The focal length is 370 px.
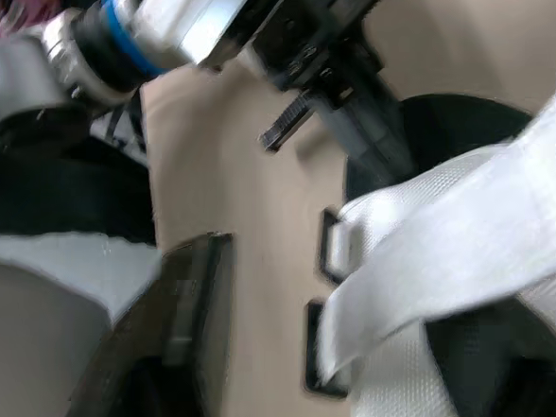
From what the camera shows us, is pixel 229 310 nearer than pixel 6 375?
Yes

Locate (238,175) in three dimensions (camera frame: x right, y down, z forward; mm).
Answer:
(-30, -25, 282)

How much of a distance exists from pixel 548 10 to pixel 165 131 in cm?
30.3

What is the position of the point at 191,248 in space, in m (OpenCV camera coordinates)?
(-0.019, 0.008, 0.080)

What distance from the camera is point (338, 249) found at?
6.07 inches

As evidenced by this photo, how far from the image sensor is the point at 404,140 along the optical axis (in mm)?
158

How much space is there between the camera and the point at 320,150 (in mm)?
241

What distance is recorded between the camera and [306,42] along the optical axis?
0.153 meters

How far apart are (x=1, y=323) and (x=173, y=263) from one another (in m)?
0.274

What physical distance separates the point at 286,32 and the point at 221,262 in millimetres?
116

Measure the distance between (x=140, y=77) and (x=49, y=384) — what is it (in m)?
0.235

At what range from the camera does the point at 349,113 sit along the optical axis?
0.163m

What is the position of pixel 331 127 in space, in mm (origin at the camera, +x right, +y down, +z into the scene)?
(25, -38, 172)

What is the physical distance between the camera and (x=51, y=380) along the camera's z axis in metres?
0.278

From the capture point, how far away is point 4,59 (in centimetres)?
22.7

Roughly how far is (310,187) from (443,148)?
0.320 feet

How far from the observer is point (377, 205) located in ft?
0.506

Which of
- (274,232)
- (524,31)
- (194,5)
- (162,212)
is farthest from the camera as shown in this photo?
(162,212)

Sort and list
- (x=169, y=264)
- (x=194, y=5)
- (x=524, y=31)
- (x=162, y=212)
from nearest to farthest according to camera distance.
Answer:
(x=169, y=264), (x=194, y=5), (x=524, y=31), (x=162, y=212)

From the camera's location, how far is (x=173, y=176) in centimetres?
33.1

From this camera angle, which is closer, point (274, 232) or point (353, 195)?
point (353, 195)

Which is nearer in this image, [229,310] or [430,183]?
[229,310]

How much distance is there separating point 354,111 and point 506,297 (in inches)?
4.21
